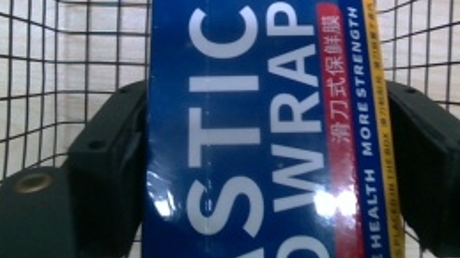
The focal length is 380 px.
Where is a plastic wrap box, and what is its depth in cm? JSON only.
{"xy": [259, 110], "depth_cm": 6.7}
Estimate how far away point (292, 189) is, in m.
0.06
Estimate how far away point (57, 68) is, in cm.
16.3
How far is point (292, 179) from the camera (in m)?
0.06
